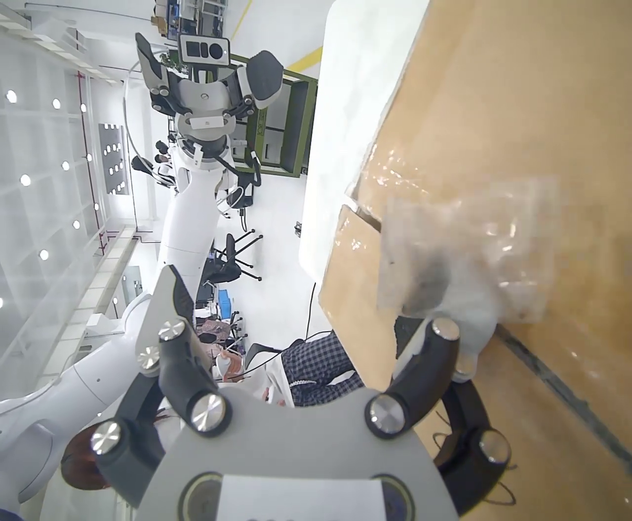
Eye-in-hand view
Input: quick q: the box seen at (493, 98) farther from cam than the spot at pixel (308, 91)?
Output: no
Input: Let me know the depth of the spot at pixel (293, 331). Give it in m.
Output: about 2.325 m
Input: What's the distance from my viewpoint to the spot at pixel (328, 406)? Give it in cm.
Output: about 6.0 cm
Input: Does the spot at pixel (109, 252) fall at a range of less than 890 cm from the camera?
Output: yes
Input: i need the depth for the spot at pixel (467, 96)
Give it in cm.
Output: about 9.2 cm
